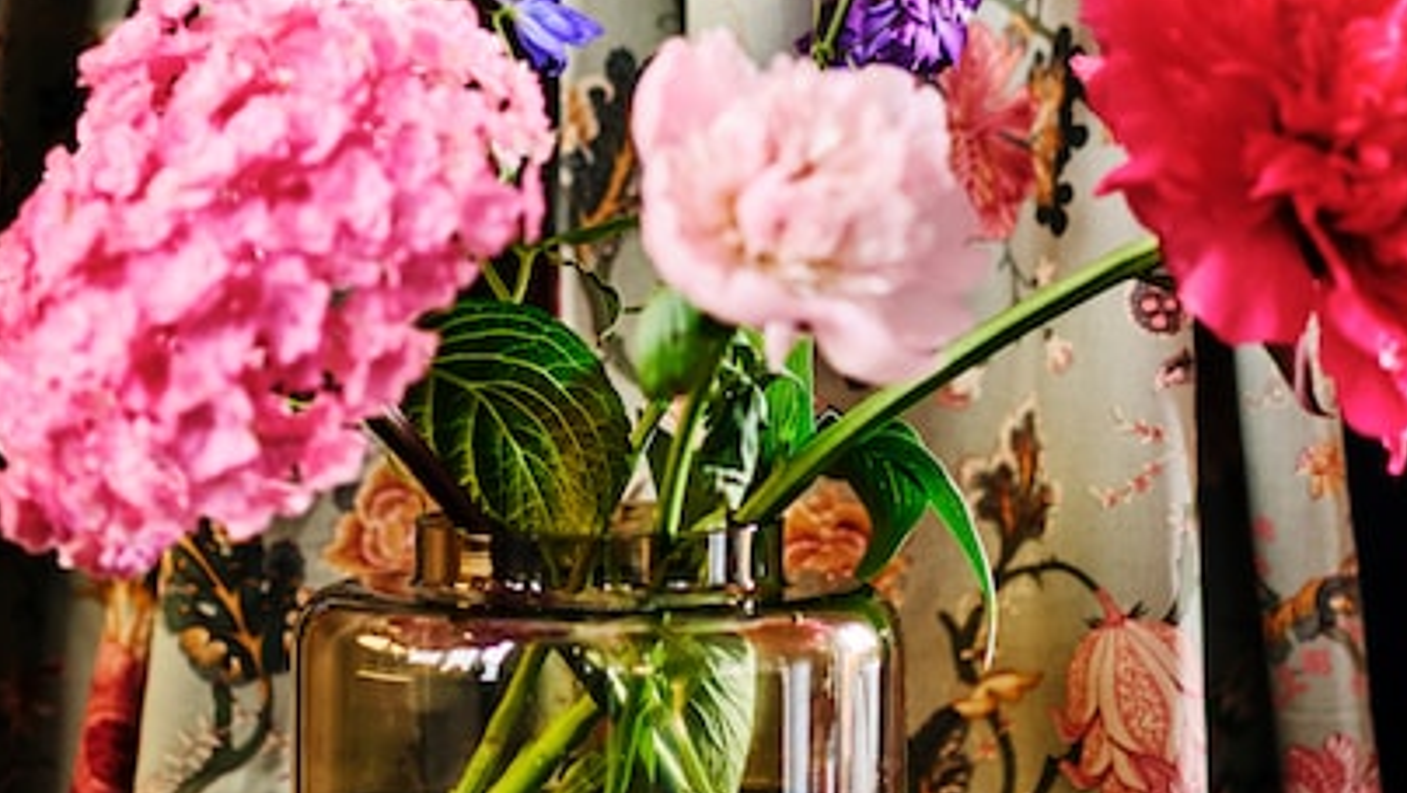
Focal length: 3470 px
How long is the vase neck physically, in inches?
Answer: 4.1
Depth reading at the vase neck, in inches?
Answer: 38.8
